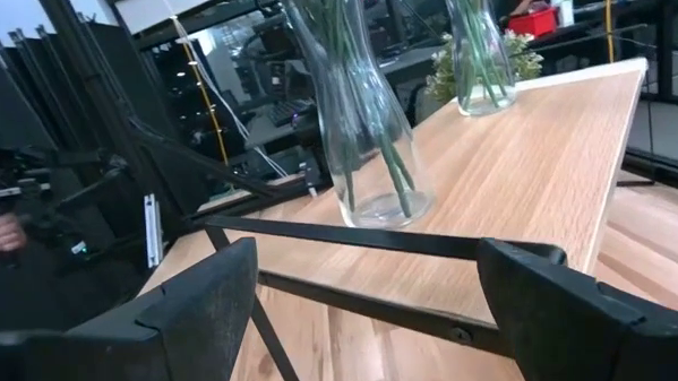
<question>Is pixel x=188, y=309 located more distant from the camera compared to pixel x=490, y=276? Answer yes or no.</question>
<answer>No.</answer>
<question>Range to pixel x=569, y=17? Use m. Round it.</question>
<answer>2.11</answer>
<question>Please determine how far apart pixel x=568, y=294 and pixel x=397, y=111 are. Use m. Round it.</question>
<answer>0.16</answer>
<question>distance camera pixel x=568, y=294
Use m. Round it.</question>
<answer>0.07</answer>
